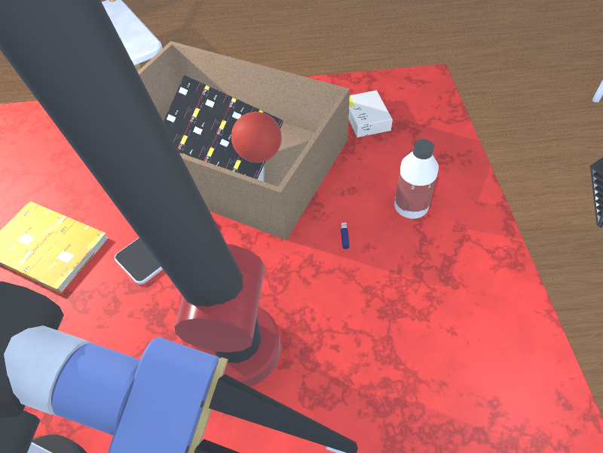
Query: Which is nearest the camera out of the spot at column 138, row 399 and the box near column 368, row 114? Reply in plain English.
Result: Of the spot at column 138, row 399 and the box near column 368, row 114, nearest the camera position is the spot at column 138, row 399.
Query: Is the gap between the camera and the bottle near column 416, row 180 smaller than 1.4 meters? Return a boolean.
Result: True
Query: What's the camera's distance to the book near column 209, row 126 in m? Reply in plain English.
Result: The camera sees the book near column 209, row 126 at a depth of 0.848 meters.
